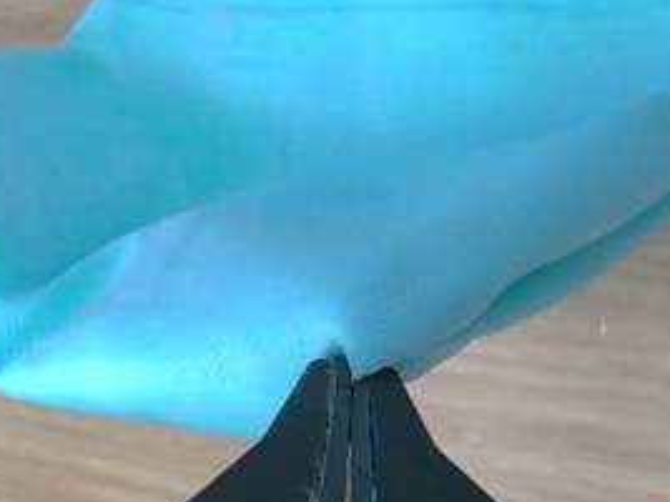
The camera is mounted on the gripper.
farther of the surface at 611,277 and the surface at 329,289 ... The surface at 611,277
measured distance the surface at 473,237 to the surface at 309,415 ... 64mm
lens-to-surface at 618,458 distance ... 281mm
distance between the surface at 146,382 and the surface at 329,289 ... 43mm
measured depth of the surface at 141,455 ... 390mm
the surface at 146,382 depth ... 174mm
farther object (the surface at 309,415 | the surface at 473,237) ... The surface at 473,237
